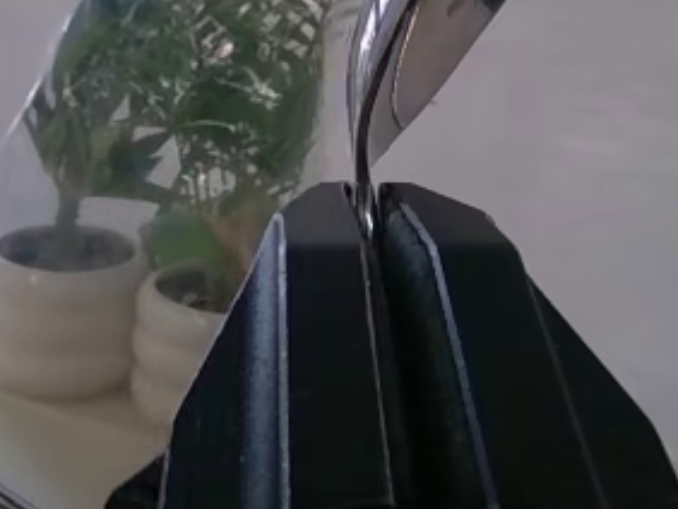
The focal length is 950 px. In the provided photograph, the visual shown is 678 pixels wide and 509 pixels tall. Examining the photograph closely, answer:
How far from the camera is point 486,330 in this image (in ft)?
0.225

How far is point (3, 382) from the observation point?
1.713 ft

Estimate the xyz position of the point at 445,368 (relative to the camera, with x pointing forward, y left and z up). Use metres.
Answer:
(0.067, -0.007, -0.008)

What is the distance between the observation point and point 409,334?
74 mm

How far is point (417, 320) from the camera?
73 mm

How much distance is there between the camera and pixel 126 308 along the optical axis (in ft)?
1.691

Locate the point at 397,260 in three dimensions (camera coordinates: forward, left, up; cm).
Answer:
(8.0, -0.5, 0.0)

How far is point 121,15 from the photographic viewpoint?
468 millimetres

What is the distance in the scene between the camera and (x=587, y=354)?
0.069 metres

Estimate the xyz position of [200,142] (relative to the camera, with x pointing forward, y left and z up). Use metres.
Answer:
(0.460, 0.068, 0.055)

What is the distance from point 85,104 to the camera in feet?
1.614

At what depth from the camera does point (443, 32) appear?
0.328 ft
